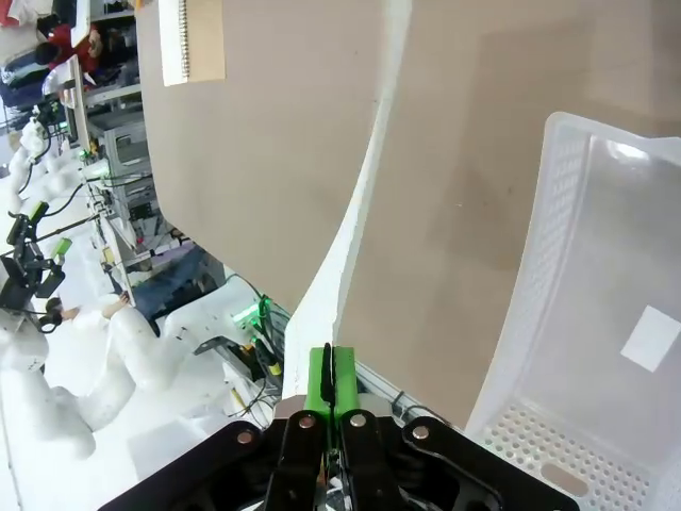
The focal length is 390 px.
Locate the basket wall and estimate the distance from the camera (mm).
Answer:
[521,309], 241 mm

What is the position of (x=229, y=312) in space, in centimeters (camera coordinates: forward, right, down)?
(97.9, -29.3, 12.4)

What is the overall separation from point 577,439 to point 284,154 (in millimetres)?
465

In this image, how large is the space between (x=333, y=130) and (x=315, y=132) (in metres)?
0.03

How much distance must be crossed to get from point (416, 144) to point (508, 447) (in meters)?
0.29

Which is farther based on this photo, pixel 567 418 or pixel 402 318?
pixel 402 318

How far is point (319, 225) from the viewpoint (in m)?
0.48

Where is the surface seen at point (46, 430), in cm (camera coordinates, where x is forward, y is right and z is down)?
(67.6, -71.7, 40.2)

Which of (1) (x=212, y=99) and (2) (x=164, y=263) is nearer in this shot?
(1) (x=212, y=99)

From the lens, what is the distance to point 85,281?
2.27m

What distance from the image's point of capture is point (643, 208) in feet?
0.67

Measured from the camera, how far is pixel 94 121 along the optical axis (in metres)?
2.08

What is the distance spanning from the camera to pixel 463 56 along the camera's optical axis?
0.26 metres

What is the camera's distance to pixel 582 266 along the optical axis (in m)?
0.26

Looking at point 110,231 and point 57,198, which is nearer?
point 57,198

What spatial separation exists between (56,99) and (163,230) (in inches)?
55.18

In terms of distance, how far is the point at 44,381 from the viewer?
2.212 feet

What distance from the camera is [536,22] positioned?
209mm
